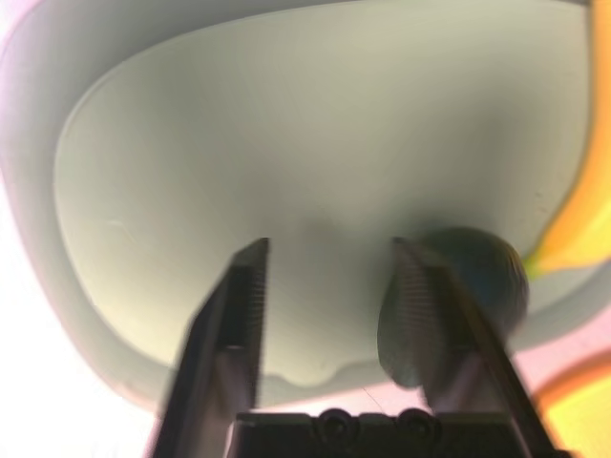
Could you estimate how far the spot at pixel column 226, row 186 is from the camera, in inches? I'd say 6.7in.
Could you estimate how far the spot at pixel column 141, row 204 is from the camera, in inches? I'd say 6.5in.
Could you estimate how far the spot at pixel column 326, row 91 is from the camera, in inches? I'd say 6.4in.
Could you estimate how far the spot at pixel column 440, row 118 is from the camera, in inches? I'd say 6.9in.
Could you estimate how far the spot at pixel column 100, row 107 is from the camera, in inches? I'd say 5.9in.
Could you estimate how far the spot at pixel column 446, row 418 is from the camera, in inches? I'd say 2.4in.
